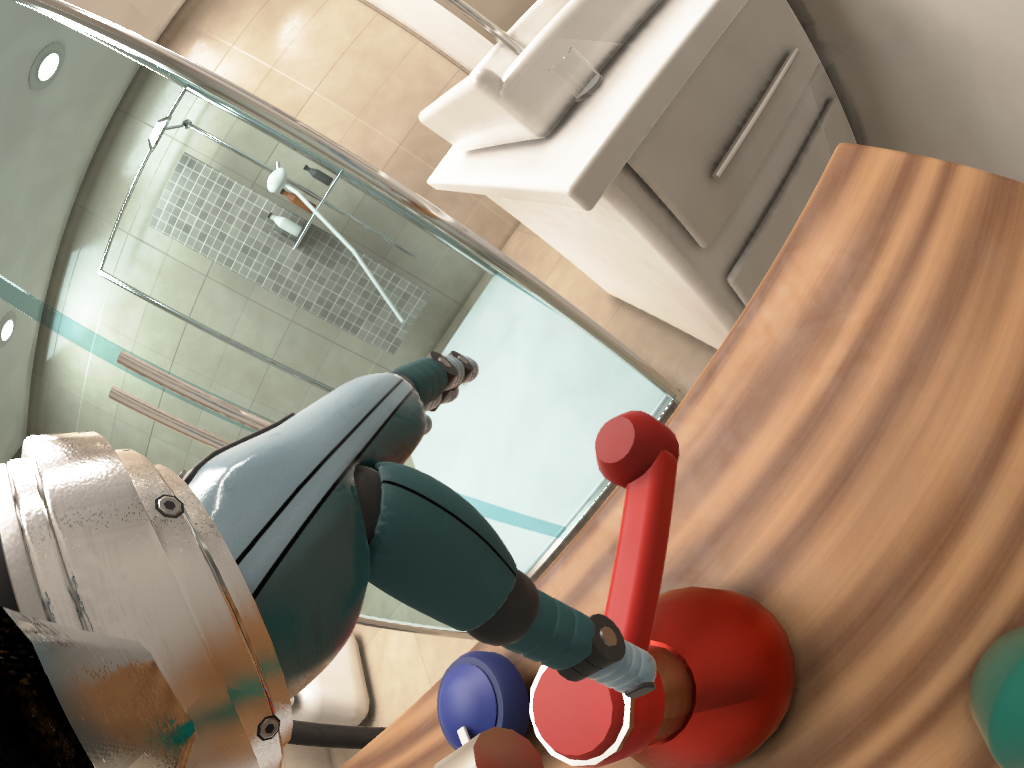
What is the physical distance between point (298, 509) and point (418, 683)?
6.543ft

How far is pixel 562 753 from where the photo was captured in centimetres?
13.8

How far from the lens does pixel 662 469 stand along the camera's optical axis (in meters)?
0.180

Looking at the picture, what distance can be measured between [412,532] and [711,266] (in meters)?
0.863

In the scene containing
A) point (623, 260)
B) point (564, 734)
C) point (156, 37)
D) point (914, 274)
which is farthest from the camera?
point (156, 37)

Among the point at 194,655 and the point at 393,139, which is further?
the point at 393,139

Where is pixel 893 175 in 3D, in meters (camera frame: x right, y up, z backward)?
(0.309, 0.169, -0.234)

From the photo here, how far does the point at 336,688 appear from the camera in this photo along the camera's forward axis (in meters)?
1.624

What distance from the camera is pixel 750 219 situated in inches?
30.57

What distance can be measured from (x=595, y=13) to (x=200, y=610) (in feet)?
2.863

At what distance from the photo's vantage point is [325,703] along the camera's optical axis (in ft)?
5.009

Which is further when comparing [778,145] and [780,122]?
[778,145]

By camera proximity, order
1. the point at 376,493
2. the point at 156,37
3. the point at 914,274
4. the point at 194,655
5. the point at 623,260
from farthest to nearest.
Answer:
the point at 156,37 → the point at 623,260 → the point at 914,274 → the point at 376,493 → the point at 194,655

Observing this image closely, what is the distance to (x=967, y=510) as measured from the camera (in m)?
0.140

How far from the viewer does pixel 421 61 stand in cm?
200.4

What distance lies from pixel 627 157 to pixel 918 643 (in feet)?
1.983

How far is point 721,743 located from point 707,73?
2.824 feet

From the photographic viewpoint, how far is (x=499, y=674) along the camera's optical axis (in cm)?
29.8

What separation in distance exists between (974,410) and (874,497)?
0.275 feet

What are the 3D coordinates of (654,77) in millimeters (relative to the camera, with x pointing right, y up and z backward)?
(200, 431, -494)

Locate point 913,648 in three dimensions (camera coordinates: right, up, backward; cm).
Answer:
(21.3, -14.0, -13.3)

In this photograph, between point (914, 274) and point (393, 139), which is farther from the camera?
point (393, 139)

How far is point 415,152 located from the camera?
2248 mm
